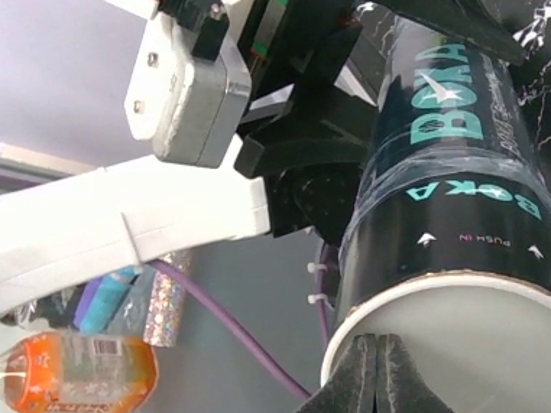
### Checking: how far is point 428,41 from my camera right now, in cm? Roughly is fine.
29 centimetres

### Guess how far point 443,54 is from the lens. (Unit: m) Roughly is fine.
0.27 metres

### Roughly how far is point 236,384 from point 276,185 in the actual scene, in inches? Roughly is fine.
12 inches

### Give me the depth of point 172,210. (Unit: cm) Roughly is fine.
40 centimetres

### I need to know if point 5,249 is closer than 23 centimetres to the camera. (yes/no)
no

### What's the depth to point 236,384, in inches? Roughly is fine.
25 inches

